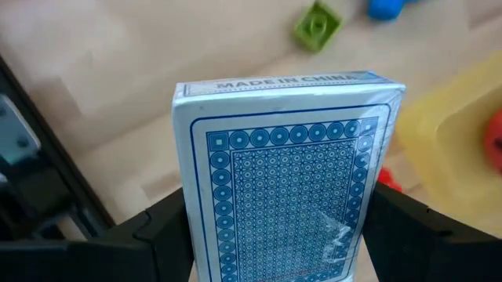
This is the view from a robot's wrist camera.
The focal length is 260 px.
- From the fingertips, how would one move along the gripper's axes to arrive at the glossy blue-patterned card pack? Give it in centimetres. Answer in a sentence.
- It's 0.0 cm to the right, 1.9 cm up and 2.7 cm back.
